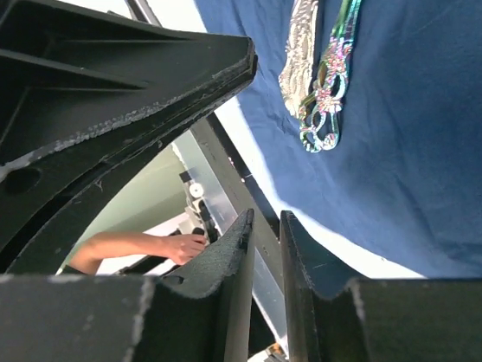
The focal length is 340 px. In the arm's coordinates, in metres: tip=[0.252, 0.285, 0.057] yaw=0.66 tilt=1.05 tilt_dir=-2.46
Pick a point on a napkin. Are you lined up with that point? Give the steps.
Napkin: pixel (440, 120)
Spot straight below the gripper: (341, 176)
Error right in the picture ~ 0.032 m
Error up in the picture ~ 0.060 m
Picture right, in the arm's axes = (cos(yaw), sin(yaw)) = (cos(0.66), sin(0.66)) = (0.790, 0.613)
Picture up, in the arm's axes = (-sin(yaw), cos(yaw)) = (-0.613, 0.790)
Move = error right * picture right + error up * picture up = 0.032 * (0.790, 0.613) + 0.060 * (-0.613, 0.790) = (-0.011, 0.067) m
New position = tip + move = (0.252, 0.285) + (-0.011, 0.067) = (0.241, 0.352) m
Length of the move = sqrt((-0.011)**2 + 0.067**2) = 0.068 m
Lined up (within 0.02 m)? 0.068 >= 0.02, so no
